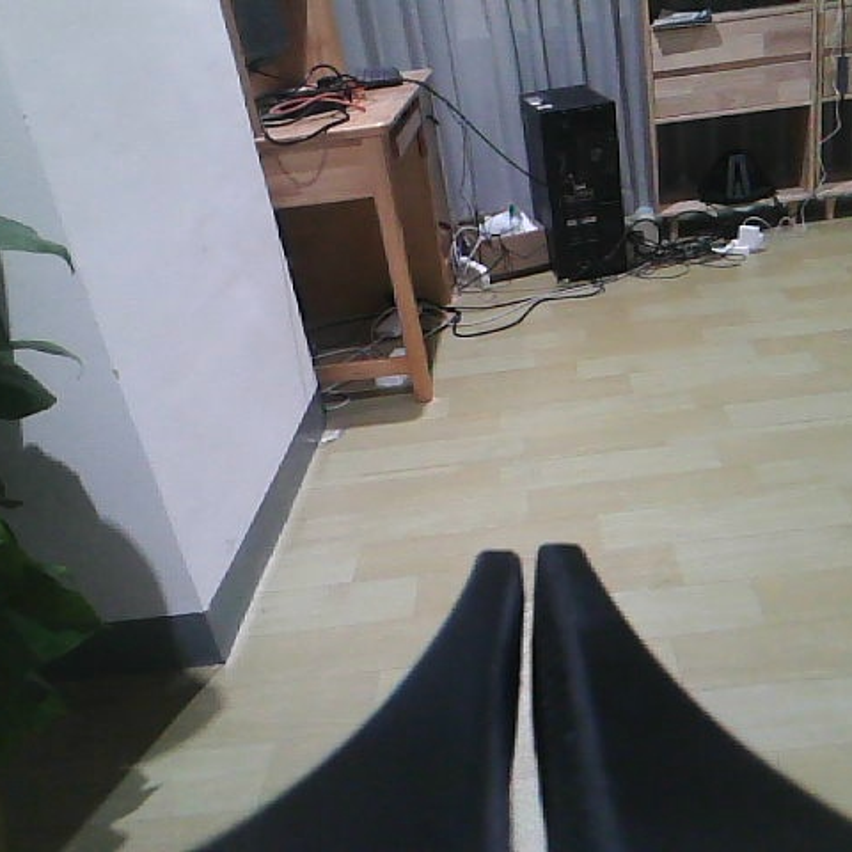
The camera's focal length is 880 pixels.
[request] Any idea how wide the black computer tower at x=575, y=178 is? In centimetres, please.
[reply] 26.2 centimetres
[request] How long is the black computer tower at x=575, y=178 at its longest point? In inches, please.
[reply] 26.7 inches
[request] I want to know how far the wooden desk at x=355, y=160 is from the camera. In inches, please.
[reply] 82.6 inches
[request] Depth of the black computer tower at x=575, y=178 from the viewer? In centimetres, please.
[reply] 294.1 centimetres
